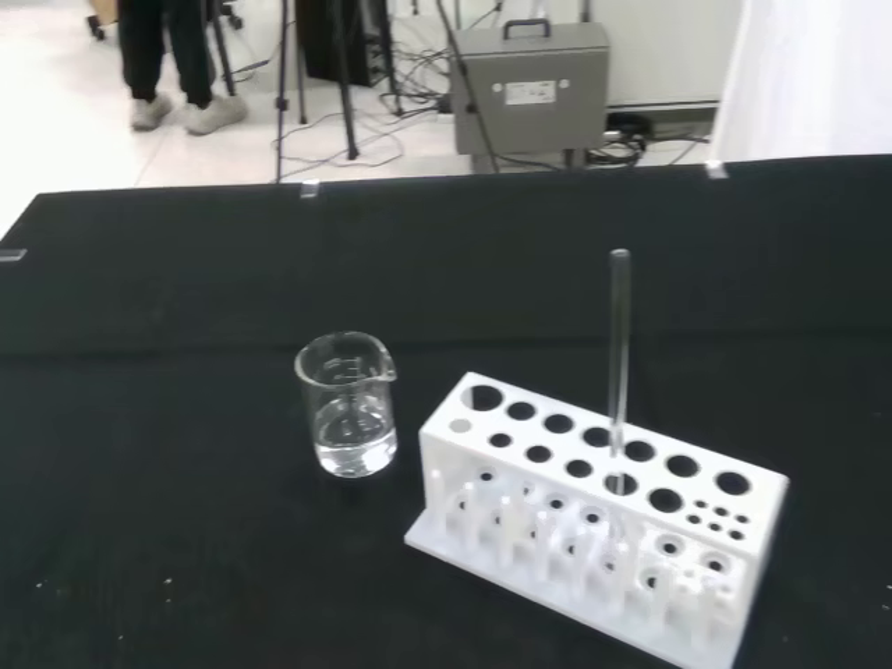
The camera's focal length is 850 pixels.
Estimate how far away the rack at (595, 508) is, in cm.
55.8
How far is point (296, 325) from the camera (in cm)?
83.6
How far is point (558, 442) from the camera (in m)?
0.570
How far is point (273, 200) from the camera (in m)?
1.041
